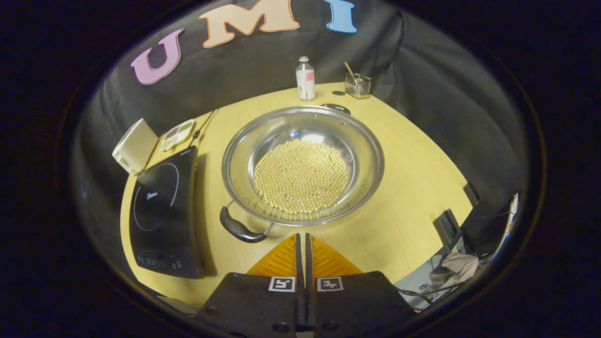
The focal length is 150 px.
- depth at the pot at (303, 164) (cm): 31
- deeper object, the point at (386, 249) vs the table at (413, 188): table at (413, 188)
